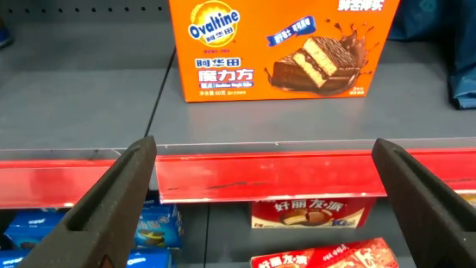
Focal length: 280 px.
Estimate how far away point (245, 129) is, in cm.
22.9
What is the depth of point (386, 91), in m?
0.27
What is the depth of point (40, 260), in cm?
6.5
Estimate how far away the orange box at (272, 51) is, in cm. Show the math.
Physical size ≈ 16.7 cm
Opposite edges: (177, 51), (381, 51)
Apparent size = 381 − 177 = 204 px
Distance = focal length × physical size ÷ apparent size = 280 × 16.7 ÷ 204 = 22.9 cm
